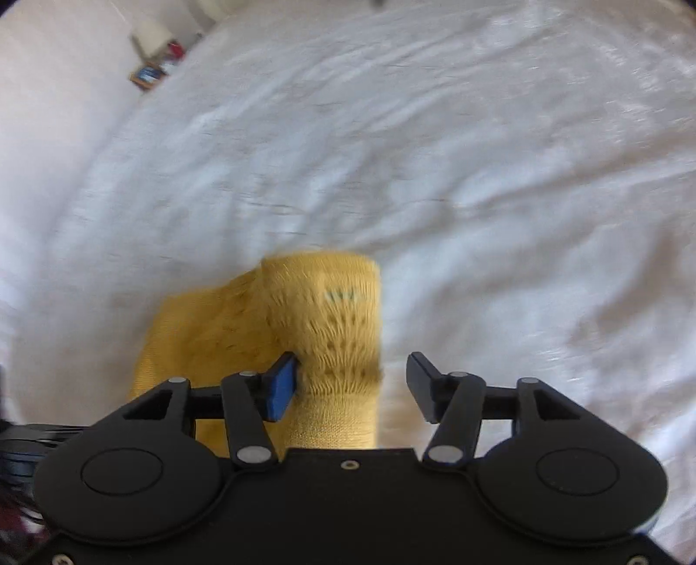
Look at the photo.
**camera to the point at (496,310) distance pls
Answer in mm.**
I'd say 198 mm.

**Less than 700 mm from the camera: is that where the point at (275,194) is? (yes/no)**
Yes.

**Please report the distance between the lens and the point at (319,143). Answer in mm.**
349 mm, roughly.

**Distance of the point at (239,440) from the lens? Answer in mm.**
I'd estimate 62 mm.

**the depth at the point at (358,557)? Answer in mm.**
Somewhere near 34 mm.

